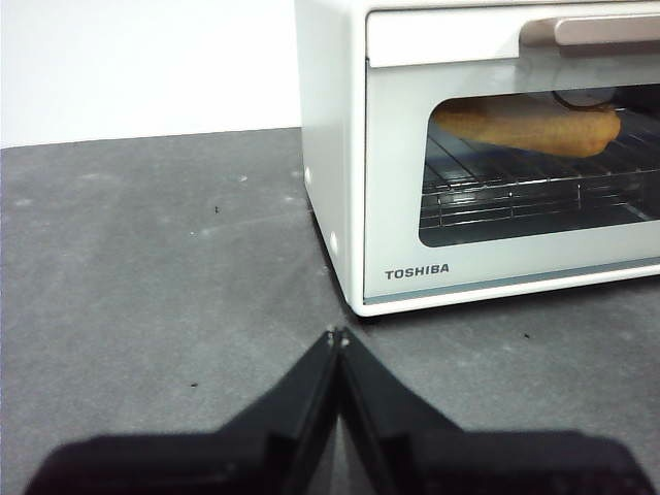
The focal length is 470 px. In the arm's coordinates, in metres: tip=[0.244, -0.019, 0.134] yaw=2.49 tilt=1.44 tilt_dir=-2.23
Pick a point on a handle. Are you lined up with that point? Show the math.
Handle: at (603, 33)
Going straight down, the gripper lands: below the picture
Gap right in the picture ≈ 0.115 m
Gap up in the picture ≈ 0.126 m
Picture right, in the arm's axes = (cos(yaw), sin(yaw)) = (cos(2.49), sin(2.49)) = (-0.795, 0.606)
Picture up, in the arm's axes = (-sin(yaw), cos(yaw)) = (-0.606, -0.795)
Move = gap right × picture right + gap up × picture up = 0.115 × (-0.795, 0.606) + 0.126 × (-0.606, -0.795) = (-0.168, -0.030) m
Goal = tip + move = (0.244, -0.019) + (-0.168, -0.030) = (0.076, -0.049) m
Distance to move = √((-0.168)² + (-0.030)²) = 0.171 m
Lined up (within 0.02 m)? 0.171 ≥ 0.02, so no
